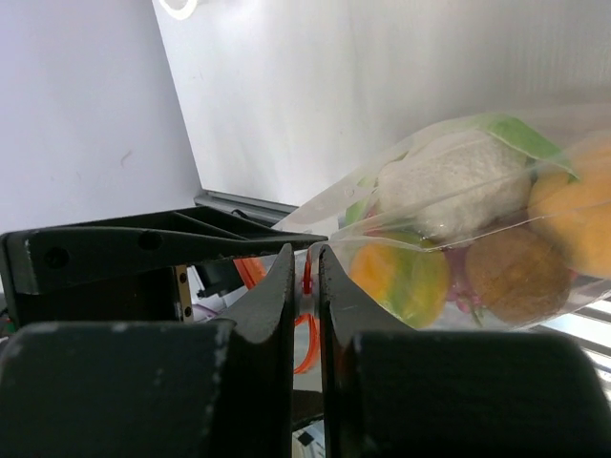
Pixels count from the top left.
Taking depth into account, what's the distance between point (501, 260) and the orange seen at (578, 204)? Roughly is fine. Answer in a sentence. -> They're about 5 centimetres apart.
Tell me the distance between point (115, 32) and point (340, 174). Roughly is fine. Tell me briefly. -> 58 centimetres
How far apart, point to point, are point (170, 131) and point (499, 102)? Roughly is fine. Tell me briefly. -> Somewhere around 69 centimetres.
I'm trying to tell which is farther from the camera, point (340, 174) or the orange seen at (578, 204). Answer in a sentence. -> I'd go with point (340, 174).
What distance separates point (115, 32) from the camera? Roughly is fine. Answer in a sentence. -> Point (115, 32) sits about 70 centimetres away.
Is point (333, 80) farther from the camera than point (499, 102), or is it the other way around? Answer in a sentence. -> Point (333, 80) is the farther one.
